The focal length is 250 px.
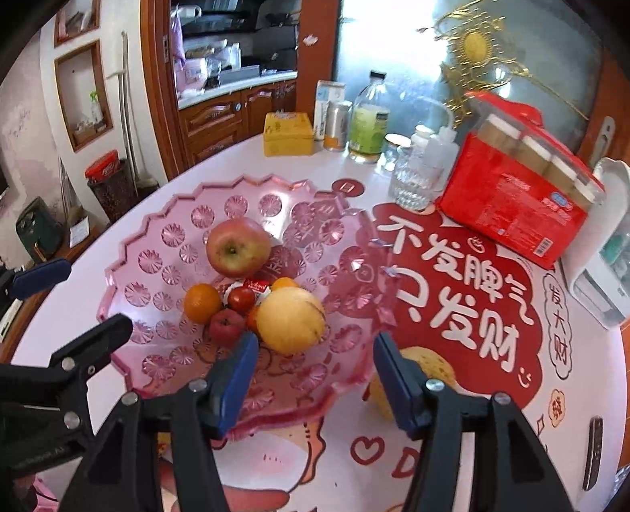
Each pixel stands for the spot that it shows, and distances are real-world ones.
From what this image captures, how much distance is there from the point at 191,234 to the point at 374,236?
20.2 cm

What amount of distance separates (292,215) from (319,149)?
0.958 ft

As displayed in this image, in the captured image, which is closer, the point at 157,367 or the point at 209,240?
the point at 157,367

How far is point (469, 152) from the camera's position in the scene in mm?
288

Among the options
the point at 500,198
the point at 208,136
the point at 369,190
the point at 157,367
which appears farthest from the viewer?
the point at 208,136

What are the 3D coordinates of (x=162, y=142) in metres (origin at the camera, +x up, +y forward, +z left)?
(0.538, 0.893, 0.700)

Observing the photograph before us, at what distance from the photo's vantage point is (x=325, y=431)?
168 millimetres

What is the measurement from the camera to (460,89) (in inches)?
14.06

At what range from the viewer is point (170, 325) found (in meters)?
0.199

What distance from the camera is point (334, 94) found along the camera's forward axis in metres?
0.473

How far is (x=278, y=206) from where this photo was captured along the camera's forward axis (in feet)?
0.943

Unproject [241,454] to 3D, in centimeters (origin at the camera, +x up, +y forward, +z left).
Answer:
(-16.2, 14.7, 6.2)

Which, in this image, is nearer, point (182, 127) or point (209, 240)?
point (209, 240)

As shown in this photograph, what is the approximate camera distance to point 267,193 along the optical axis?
0.944ft

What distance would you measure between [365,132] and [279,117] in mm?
225

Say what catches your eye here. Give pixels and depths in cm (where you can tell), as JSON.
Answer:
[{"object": "large round yellow pear", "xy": [291, 320], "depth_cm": 17.6}, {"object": "white bench", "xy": [501, 435]}, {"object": "pink scalloped glass fruit dish", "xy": [154, 238]}, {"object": "red-yellow apple", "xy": [238, 248], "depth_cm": 22.6}, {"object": "small round orange tangerine", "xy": [202, 303], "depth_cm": 20.3}]

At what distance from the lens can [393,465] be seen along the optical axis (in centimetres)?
14.5

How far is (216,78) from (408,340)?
4.825ft
